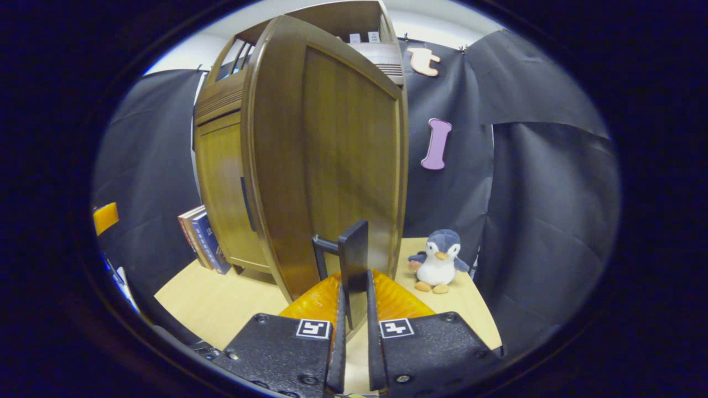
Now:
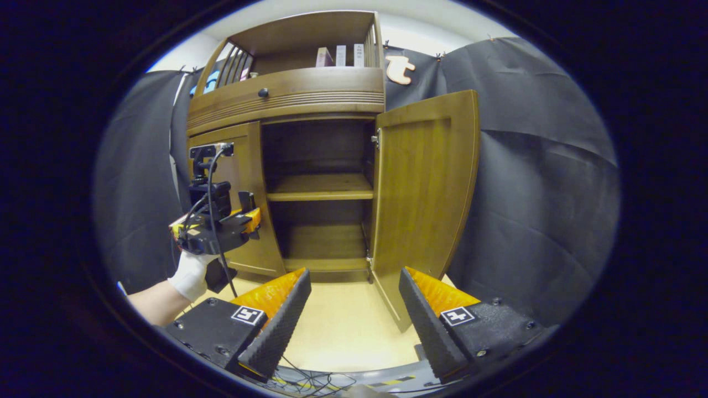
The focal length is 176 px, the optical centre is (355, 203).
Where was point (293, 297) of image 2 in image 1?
on the gripper
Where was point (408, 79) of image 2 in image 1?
[435, 71]
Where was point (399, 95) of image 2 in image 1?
[427, 87]
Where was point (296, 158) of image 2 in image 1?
hidden
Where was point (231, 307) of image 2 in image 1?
on the gripper
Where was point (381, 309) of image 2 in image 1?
hidden
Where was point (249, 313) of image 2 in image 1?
on the gripper
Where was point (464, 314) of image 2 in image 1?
on the gripper
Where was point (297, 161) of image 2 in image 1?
hidden
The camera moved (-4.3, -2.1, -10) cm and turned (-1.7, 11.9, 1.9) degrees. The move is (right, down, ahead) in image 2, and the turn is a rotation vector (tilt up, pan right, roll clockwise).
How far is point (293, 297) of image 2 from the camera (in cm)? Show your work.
Match in image 1: it moves with the camera, so can't triangulate
Depth: about 10.0 cm
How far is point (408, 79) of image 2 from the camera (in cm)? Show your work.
Match in image 1: (435, 71)
Lens distortion: too large to triangulate
Depth: about 76.8 cm
